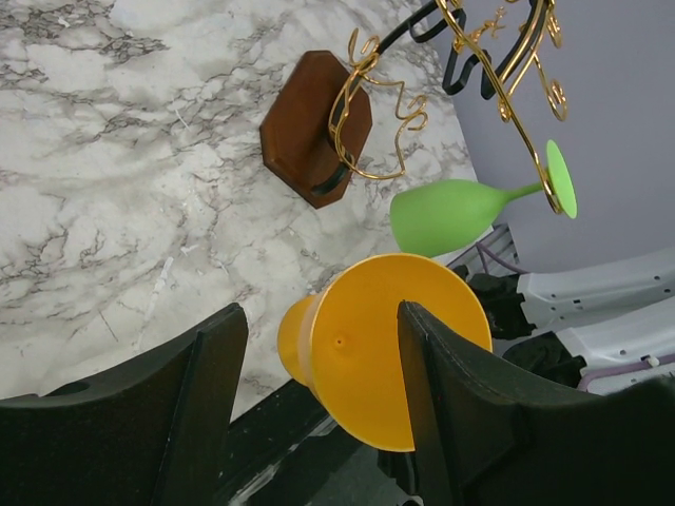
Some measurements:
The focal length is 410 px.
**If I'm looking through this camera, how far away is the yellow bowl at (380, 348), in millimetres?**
204 mm

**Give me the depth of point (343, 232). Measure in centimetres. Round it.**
55 cm

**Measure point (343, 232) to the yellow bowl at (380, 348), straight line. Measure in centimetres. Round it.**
36 cm

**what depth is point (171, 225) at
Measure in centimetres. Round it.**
40 cm

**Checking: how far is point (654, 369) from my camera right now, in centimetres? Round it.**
39 cm

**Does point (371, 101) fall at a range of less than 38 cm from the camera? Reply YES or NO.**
NO

